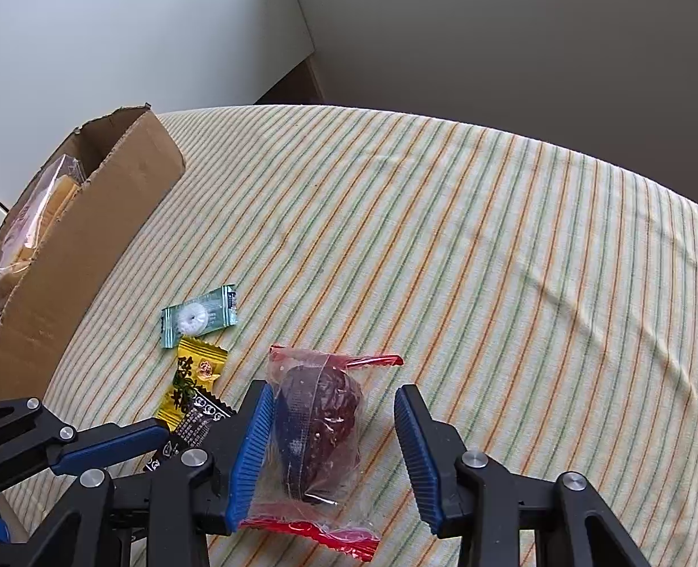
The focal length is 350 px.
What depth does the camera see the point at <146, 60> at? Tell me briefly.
Estimated at 33.3 cm.

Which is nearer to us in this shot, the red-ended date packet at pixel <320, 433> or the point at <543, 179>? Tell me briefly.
The red-ended date packet at pixel <320, 433> is nearer.

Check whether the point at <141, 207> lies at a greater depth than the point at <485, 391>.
Yes

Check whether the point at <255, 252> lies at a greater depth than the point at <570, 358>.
Yes

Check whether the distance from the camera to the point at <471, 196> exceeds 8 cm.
Yes

